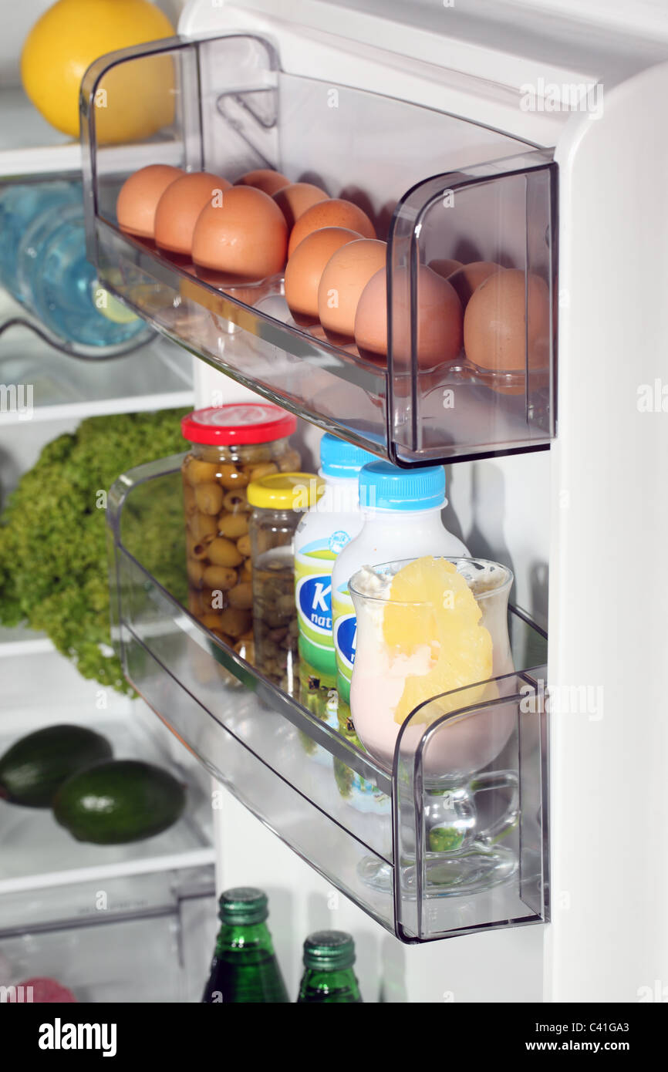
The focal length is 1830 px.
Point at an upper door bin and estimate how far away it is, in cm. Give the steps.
Pixel: (342, 327)
Opposite edges: (85, 89), (551, 385)
Apparent span = √((551 - 85)² + (385 - 89)²) = 552 px
True span ≈ 27.7 cm
Depth = focal length · true span / apparent span = 1830 · 27.7 / 552 = 91.8 cm
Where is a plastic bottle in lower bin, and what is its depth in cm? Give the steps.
Pixel: (323, 558)
Opposite edges: (308, 696), (340, 440)
Apparent span = √((340 - 308)² + (696 - 440)²) = 258 px
True span ≈ 14.4 cm
Depth = focal length · true span / apparent span = 1830 · 14.4 / 258 = 102.1 cm
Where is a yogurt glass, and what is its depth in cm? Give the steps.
Pixel: (421, 662)
Opposite edges: (413, 561), (439, 780)
Apparent span = √((439 - 413)² + (780 - 561)²) = 221 px
True span ≈ 10.7 cm
Depth = focal length · true span / apparent span = 1830 · 10.7 / 221 = 88.6 cm
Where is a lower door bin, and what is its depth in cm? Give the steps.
Pixel: (326, 770)
Opposite edges: (112, 577), (544, 898)
Apparent span = √((544 - 112)² + (898 - 577)²) = 538 px
True span ≈ 27.4 cm
Depth = focal length · true span / apparent span = 1830 · 27.4 / 538 = 93.2 cm
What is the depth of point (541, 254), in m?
0.794
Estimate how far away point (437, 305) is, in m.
0.809
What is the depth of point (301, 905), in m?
1.369
